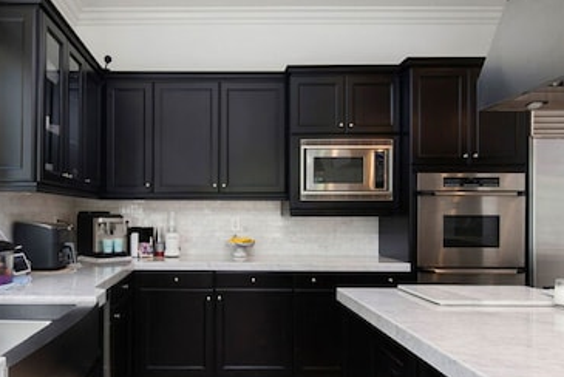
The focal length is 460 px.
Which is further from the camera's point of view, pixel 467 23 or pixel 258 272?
pixel 467 23

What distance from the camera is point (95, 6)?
3.80m

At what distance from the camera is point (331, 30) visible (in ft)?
13.6

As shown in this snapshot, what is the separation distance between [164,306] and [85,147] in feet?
4.18

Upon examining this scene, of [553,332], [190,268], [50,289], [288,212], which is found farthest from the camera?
[288,212]

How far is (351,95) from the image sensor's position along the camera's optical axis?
3701 millimetres

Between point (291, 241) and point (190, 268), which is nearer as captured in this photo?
point (190, 268)

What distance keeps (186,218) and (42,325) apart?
228cm

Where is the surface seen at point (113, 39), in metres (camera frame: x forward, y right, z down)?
(3.89, -1.47, -1.28)

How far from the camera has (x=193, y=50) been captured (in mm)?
3967

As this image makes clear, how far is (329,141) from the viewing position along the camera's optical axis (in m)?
3.65

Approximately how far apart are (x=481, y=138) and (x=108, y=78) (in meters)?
2.84

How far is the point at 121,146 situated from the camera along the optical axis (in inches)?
140

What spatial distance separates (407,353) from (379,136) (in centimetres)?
239

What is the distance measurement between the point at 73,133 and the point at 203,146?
1.09 m

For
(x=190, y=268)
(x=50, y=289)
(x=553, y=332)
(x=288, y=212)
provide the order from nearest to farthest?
(x=553, y=332) → (x=50, y=289) → (x=190, y=268) → (x=288, y=212)

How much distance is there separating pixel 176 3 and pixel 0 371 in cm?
351

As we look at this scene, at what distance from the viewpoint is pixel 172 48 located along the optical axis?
3.95 meters

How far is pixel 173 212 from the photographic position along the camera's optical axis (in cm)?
383

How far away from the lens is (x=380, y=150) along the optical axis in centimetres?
366

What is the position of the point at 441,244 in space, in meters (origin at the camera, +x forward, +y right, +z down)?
(3.47, 1.11, 0.42)

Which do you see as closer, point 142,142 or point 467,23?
point 142,142

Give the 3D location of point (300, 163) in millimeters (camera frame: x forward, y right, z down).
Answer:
(3616, 120, -188)
